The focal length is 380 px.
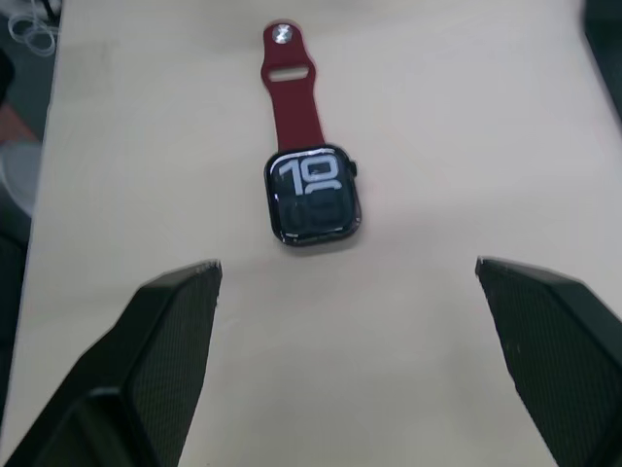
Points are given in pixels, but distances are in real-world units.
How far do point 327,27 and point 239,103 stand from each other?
0.207 feet

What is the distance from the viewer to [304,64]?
0.178 meters

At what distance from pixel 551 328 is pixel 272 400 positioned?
7.5 centimetres

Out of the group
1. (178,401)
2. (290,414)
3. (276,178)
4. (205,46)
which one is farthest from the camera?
(205,46)

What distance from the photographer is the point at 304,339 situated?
0.122m

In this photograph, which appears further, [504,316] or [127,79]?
[127,79]

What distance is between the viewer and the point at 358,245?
13.9 cm

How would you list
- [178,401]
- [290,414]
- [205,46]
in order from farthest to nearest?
[205,46] > [290,414] > [178,401]

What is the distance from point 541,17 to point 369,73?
0.329 ft

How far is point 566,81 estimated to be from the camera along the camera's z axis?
17.4 cm

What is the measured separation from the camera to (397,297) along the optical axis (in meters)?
0.129

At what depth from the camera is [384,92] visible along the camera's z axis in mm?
170

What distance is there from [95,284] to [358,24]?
6.64 inches

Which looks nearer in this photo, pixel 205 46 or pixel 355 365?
pixel 355 365

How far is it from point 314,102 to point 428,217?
7.2cm

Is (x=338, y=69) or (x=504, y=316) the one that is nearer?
(x=504, y=316)

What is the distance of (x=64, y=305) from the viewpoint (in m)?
0.135

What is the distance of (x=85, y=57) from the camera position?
7.40 inches

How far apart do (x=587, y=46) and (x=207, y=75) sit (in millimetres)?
185

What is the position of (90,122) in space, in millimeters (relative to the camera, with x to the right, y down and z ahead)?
(-100, -50, 170)

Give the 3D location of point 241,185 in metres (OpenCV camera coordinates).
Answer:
(-0.028, -0.019, 0.151)

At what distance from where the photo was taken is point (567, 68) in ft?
0.581

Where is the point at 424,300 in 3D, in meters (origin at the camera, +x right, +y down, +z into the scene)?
(0.038, 0.023, 0.127)
